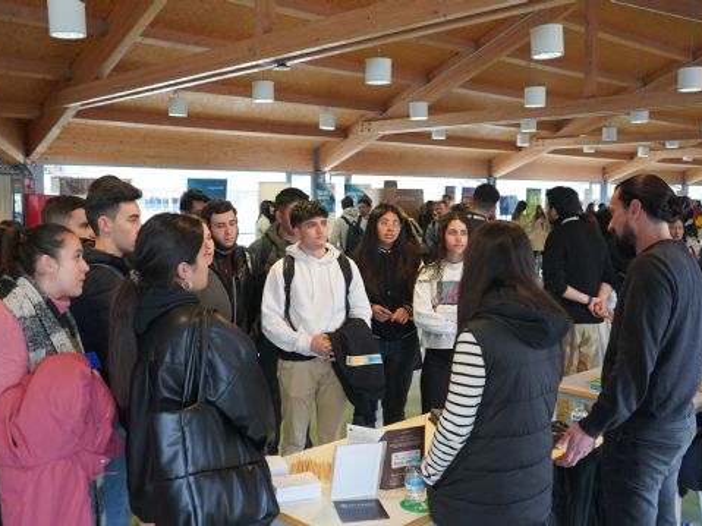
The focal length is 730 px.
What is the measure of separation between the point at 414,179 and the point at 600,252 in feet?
37.8

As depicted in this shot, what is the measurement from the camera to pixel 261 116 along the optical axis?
1173 centimetres

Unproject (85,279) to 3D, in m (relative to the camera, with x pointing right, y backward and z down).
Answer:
(-0.89, -2.43, 0.05)

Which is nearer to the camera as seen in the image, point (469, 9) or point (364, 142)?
point (469, 9)

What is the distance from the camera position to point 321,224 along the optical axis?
11.0ft

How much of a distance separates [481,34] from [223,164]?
194 inches

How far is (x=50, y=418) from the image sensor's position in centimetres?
189

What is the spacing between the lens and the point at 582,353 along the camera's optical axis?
4.64 meters

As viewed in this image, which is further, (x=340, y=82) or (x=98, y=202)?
(x=340, y=82)

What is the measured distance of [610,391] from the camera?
2.22m

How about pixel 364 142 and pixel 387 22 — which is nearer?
pixel 387 22

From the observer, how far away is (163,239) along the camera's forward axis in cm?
185

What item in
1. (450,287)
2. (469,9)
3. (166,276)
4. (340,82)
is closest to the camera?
(166,276)

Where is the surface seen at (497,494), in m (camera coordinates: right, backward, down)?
(0.37, -1.84, 0.58)

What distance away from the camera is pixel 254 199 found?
13.3m

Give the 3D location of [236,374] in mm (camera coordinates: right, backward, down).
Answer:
(-283, -1791, 275)

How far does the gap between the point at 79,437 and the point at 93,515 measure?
402 mm

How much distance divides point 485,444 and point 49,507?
117 centimetres

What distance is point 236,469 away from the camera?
1798mm

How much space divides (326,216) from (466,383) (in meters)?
1.68

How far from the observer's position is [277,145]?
1311 cm

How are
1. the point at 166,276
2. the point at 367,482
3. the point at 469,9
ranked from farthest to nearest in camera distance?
the point at 469,9, the point at 367,482, the point at 166,276

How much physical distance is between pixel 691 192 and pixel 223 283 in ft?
81.1
